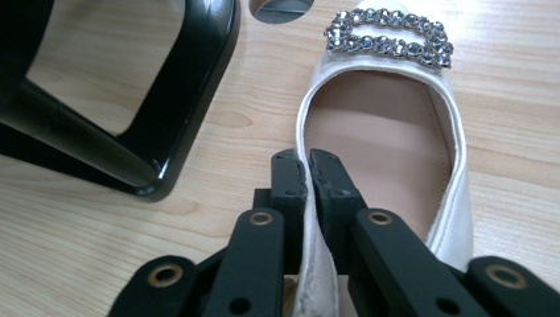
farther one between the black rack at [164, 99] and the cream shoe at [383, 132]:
black rack
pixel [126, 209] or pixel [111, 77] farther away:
pixel [111, 77]
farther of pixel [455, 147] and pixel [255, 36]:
pixel [255, 36]
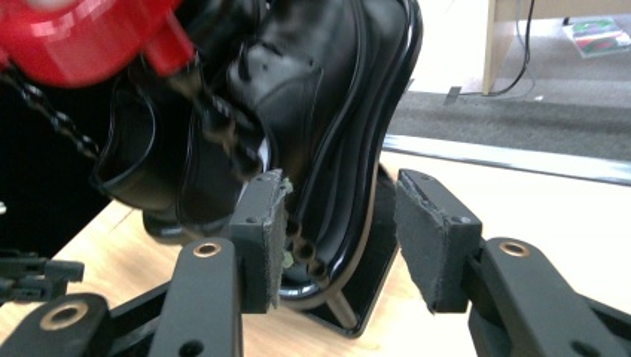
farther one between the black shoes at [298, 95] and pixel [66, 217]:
pixel [66, 217]
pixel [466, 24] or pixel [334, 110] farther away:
pixel [466, 24]
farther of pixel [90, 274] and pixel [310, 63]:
pixel [90, 274]
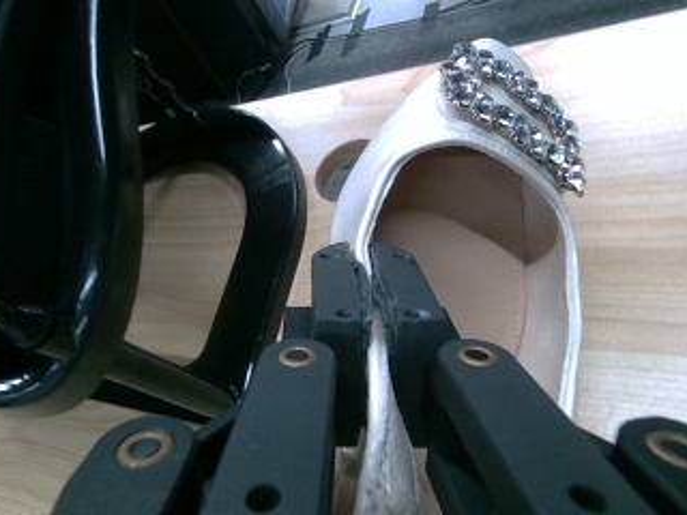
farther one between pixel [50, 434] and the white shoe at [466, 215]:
pixel [50, 434]
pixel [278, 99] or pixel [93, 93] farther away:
pixel [278, 99]
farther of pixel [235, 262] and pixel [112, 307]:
pixel [235, 262]
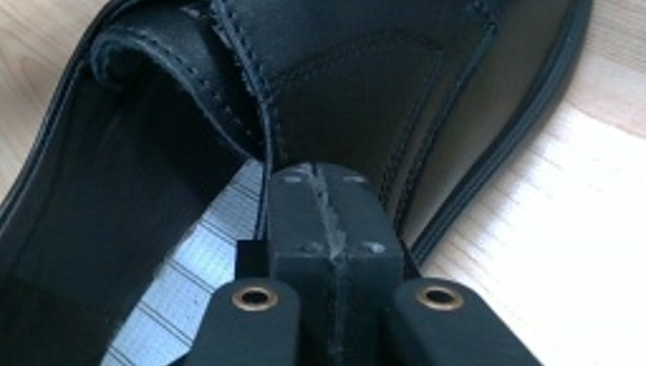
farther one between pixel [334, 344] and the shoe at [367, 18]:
shoe at [367, 18]
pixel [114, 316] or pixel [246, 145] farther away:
pixel [114, 316]
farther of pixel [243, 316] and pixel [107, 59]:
pixel [107, 59]
